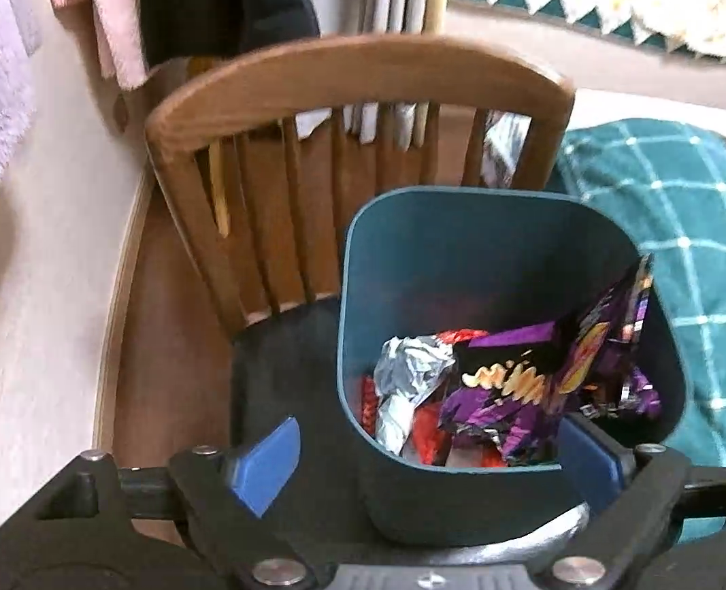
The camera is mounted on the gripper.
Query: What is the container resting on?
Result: The dark seat of a wooden chair
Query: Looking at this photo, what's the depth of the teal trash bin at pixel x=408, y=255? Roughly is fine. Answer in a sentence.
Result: The depth of the teal trash bin at pixel x=408, y=255 is 17 inches.
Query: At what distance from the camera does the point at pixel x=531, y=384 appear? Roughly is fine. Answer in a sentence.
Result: Along the camera's viewing axis, the point at pixel x=531, y=384 is 15 inches out.
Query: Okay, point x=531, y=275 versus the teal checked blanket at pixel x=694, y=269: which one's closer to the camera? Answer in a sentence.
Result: In this photo, of point x=531, y=275 and the teal checked blanket at pixel x=694, y=269, the one closer to the camera is point x=531, y=275.
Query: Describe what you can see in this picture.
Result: A dark teal bin holding crumpled silver, red and purple wrappers sits on a wooden chair with a dark seat. A teal checked cloth lies to the right, and clothes hang at the upper left. Black gripper jaws with blue pads reach in from the bottom of the view.
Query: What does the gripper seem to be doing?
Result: It seems to be putting trash into a bin or taking it out.
